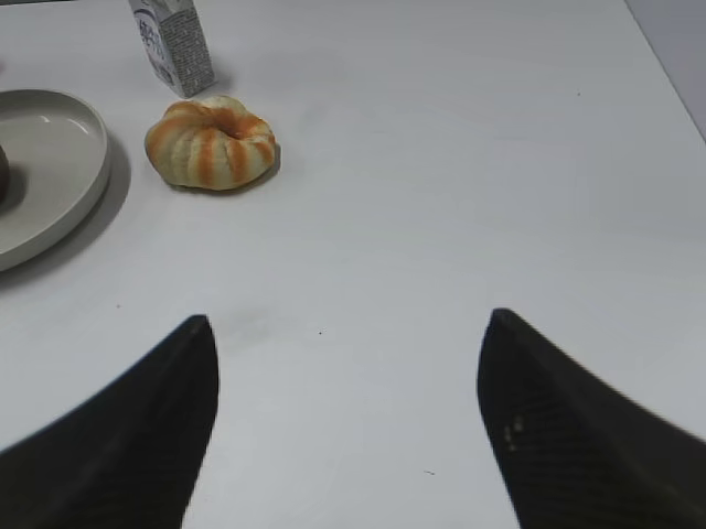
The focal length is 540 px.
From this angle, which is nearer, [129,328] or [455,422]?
[455,422]

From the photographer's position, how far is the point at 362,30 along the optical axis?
1.977 ft

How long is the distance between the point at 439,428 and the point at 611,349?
0.409ft

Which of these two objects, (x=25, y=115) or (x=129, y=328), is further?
(x=25, y=115)

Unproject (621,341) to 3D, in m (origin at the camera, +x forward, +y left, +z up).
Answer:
(0.357, -0.174, -0.063)

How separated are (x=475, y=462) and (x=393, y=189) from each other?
0.743 ft

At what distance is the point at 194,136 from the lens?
44.3cm

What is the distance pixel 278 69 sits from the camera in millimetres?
572

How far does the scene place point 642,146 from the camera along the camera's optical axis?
1.529ft

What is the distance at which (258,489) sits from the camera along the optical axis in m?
0.323

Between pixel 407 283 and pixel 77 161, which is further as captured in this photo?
pixel 77 161

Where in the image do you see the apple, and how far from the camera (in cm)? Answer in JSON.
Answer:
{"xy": [3, 176], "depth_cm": 46.0}

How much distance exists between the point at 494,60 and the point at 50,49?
1.622 ft

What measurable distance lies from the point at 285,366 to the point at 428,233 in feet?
0.499

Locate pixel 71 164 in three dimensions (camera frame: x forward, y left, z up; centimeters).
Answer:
(49.2, 25.6, 7.2)

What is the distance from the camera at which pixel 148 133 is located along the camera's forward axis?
45.4cm

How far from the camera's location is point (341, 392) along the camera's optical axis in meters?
0.354

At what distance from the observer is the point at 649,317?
1.199ft
